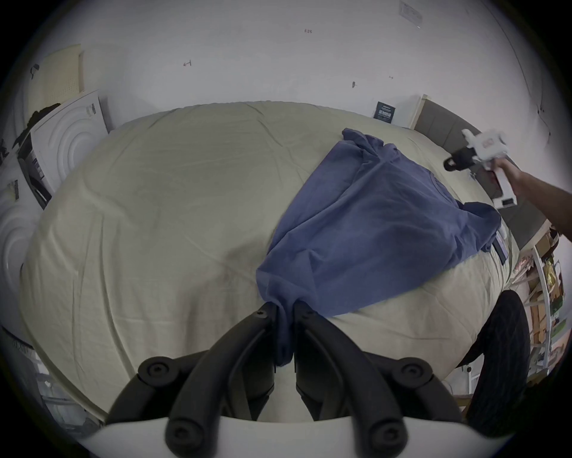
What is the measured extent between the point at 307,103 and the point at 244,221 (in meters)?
0.908

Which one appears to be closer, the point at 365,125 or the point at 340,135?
the point at 340,135

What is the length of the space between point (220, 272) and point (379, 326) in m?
0.182

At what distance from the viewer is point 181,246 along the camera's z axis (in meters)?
0.177

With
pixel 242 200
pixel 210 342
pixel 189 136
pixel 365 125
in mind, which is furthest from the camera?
pixel 365 125

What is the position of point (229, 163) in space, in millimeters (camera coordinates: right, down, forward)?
(-103, -121, 283)

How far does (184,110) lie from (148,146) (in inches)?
17.02

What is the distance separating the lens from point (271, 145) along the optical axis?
0.339 metres

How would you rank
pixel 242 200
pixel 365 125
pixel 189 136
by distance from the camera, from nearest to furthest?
pixel 242 200 → pixel 189 136 → pixel 365 125

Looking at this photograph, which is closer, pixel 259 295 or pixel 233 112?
pixel 259 295

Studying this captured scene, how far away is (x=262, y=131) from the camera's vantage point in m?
0.391

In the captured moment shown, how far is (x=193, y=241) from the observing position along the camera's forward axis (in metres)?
0.183

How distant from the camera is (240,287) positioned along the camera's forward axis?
0.160m

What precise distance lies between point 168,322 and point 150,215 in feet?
0.510

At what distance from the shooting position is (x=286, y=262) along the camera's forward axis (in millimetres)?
165

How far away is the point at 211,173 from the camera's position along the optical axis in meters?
0.260

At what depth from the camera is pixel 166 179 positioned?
0.801ft

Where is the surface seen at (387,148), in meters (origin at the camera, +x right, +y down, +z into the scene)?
(0.266, -0.214, 0.362)

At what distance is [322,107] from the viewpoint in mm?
766

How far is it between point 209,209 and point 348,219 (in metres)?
0.187

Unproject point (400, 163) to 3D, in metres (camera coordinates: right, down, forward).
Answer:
(0.291, -0.169, 0.347)

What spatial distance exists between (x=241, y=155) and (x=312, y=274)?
0.861 ft

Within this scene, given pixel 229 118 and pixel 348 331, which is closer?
pixel 348 331
